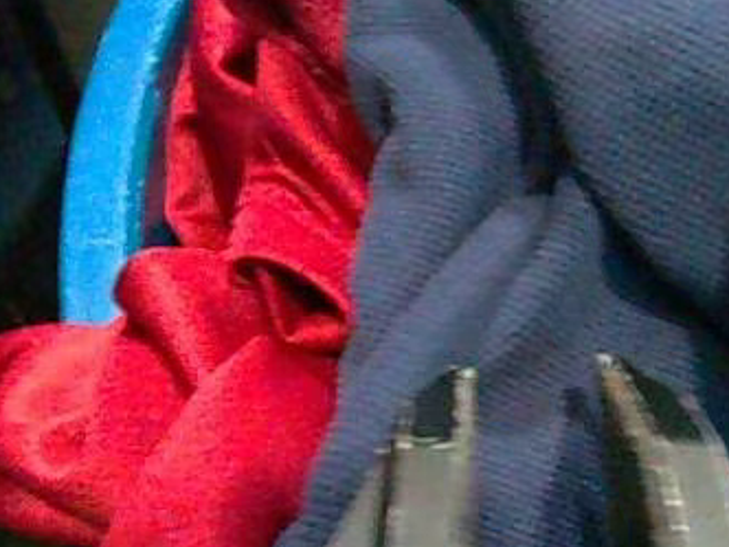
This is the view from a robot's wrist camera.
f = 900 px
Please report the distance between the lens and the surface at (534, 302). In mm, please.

It's about 114mm away.

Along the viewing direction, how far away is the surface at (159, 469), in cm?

The surface at (159, 469) sits about 10.9cm away.

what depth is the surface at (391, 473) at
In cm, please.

Around 8.2cm.

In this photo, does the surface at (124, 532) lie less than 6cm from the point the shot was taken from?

no

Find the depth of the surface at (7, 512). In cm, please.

It's about 12.5cm away.

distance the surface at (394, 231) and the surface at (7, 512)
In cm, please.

Somewhere around 6.5cm.

